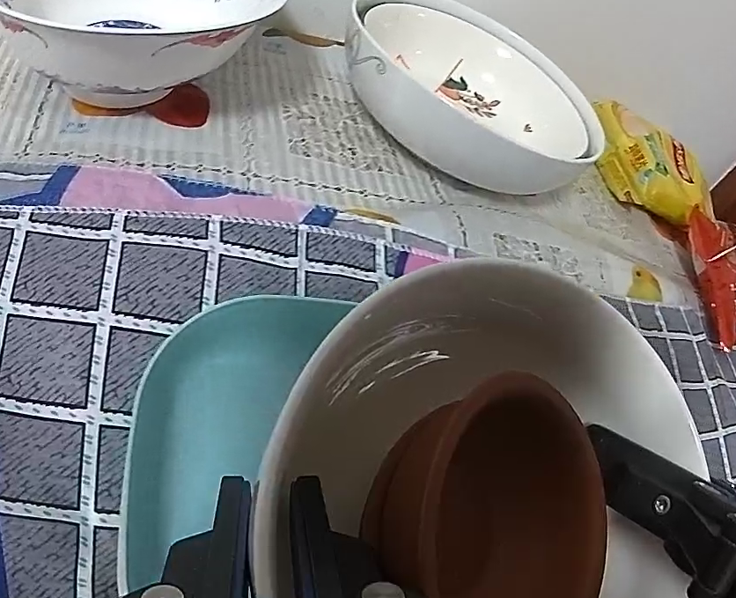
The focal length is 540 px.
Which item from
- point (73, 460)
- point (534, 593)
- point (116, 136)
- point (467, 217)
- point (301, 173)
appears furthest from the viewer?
point (467, 217)

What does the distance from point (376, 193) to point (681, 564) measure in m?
0.254

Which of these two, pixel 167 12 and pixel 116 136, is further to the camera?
pixel 167 12

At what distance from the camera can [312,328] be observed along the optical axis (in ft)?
0.665

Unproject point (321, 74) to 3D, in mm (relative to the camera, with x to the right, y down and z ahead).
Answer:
(-28, -166, 376)

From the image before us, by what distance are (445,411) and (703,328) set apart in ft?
1.382

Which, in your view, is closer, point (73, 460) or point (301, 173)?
point (73, 460)

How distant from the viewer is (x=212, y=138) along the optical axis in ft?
0.957

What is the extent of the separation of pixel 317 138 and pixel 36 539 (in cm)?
26.8

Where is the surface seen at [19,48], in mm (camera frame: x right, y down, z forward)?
(-164, -132, 208)

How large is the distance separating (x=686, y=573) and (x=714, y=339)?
1.247 ft

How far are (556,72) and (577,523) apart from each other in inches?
15.08

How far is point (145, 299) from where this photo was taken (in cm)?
20.6

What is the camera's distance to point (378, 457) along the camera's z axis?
12.4 centimetres

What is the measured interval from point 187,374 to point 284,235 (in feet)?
0.304

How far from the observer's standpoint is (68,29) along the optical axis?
18.7 centimetres

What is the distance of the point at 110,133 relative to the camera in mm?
265

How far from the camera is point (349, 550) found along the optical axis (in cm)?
8.6

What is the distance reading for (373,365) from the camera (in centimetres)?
12.3

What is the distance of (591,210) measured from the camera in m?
0.427

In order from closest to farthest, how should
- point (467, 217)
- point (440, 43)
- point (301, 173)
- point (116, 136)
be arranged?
point (116, 136) → point (301, 173) → point (467, 217) → point (440, 43)

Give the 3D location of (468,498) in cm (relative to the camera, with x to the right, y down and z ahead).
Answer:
(2.7, 4.9, 12.9)

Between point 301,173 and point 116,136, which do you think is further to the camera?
point 301,173
